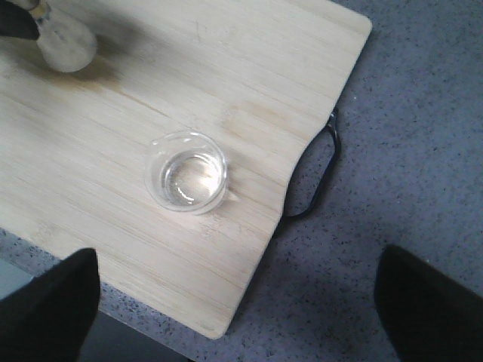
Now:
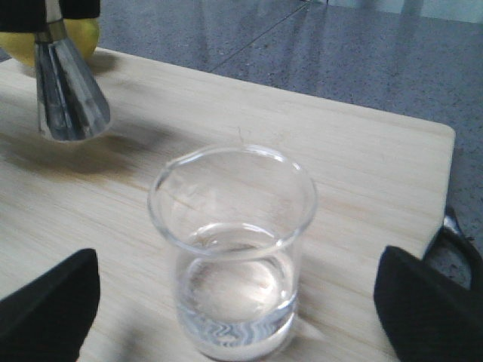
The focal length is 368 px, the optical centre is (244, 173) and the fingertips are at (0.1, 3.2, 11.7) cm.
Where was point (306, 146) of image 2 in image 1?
[250, 47]
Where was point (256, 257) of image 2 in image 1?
[207, 158]
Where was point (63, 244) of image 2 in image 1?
[89, 145]
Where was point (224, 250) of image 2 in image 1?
[188, 157]
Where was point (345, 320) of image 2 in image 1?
[251, 190]
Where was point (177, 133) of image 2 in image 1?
[146, 30]
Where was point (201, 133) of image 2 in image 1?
[165, 30]
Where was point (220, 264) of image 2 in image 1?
[187, 164]
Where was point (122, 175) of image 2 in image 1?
[112, 82]
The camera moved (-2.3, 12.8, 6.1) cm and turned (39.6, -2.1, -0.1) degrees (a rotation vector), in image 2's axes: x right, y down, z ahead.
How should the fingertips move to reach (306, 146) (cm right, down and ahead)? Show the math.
In image 1: (250, 47)
Lens distortion: small
Without the rotation = (250, 47) rotated by (-39.6, 2.1, 0.1) degrees = (264, 312)
Disparity in y = 312 - 146 = 166 px
Pixels from centre = 312 - 173 = 139 px
Depth = (focal length × move down - pixels from centre × move ahead) / disparity = (368 × 12.8 - 139 × 6.1) / 166 = (4710.4 - 847.9) / 166 = 3862.5 / 166 = 23.3 cm
Right of the camera = (x - centre x) × depth / focal length = (306 - 244) × 23.3 / 368 = 3.9 cm
Down from the camera = (y - centre y) × depth / focal length = (146 - 173) × 23.3 / 368 = -1.7 cm
Offset = (right, down, depth) - fingertips = (3.9, -1.7, 23.3) - (0.1, 3.2, 11.7) = (3.8, -4.9, 11.6) cm
Between the fingers? no
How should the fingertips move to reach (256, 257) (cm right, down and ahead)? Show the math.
In image 1: (207, 158)
Lens distortion: small
Without the rotation = (207, 158) rotated by (-39.6, 2.1, 0.1) degrees = (213, 452)
Disparity in y = 452 - 257 = 195 px
Pixels from centre = 452 - 173 = 279 px
Depth = (focal length × move down - pixels from centre × move ahead) / disparity = (368 × 12.8 - 279 × 6.1) / 195 = (4710.4 - 1701.9) / 195 = 3008.5 / 195 = 15.4 cm
Right of the camera = (x - centre x) × depth / focal length = (256 - 244) × 15.4 / 368 = 0.5 cm
Down from the camera = (y - centre y) × depth / focal length = (257 - 173) × 15.4 / 368 = 3.5 cm
Offset = (right, down, depth) - fingertips = (0.5, 3.5, 15.4) - (0.1, 3.2, 11.7) = (0.4, 0.3, 3.7) cm
Between the fingers? no
